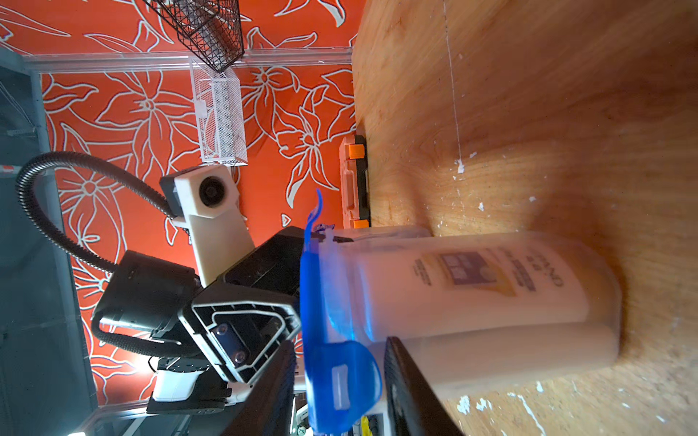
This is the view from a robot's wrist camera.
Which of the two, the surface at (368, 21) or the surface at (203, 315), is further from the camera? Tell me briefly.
The surface at (368, 21) is further away.
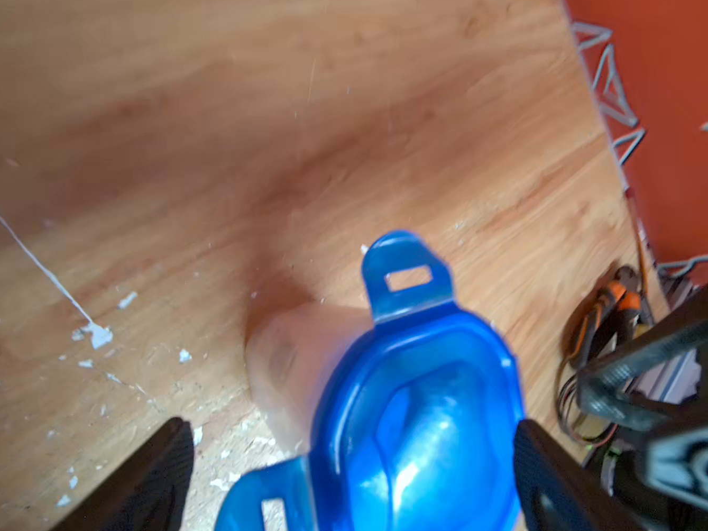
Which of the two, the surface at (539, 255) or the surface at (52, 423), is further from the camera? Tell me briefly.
The surface at (539, 255) is further away.
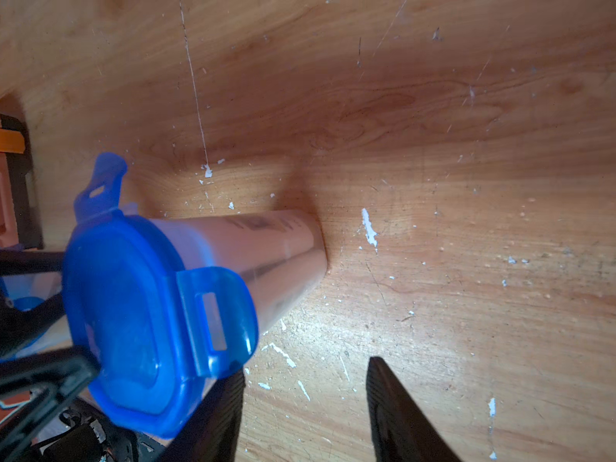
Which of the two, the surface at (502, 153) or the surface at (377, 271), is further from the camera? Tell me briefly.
The surface at (377, 271) is further away.
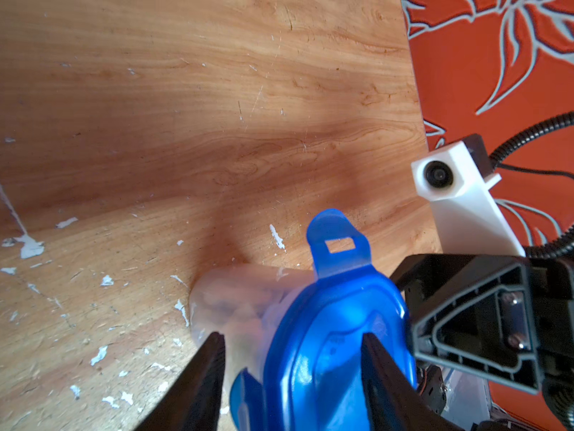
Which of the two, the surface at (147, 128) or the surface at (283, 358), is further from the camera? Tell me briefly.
The surface at (147, 128) is further away.
